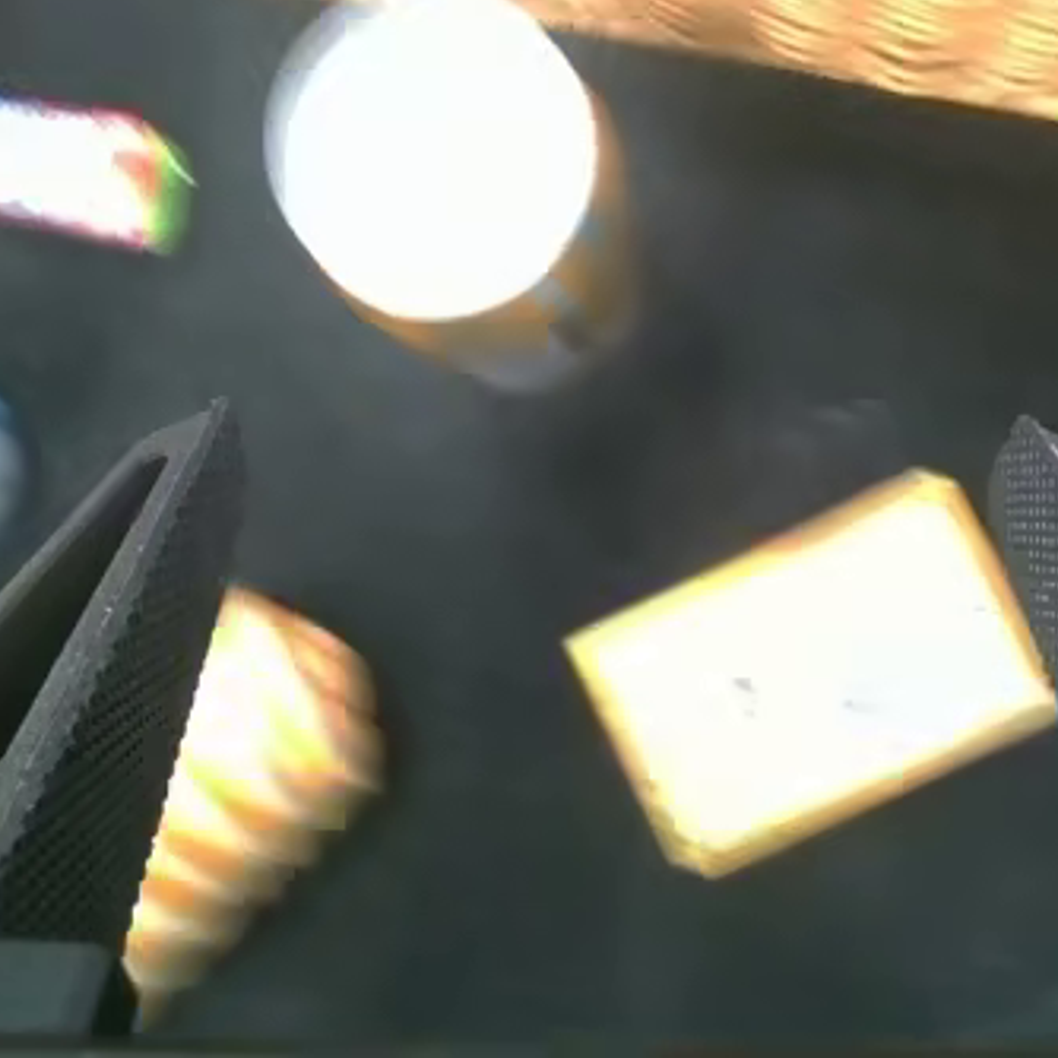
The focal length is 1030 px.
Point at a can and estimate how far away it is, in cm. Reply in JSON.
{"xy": [445, 172], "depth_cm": 18.7}
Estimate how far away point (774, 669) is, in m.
0.234
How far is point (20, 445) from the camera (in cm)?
29.7
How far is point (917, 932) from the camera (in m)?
0.249
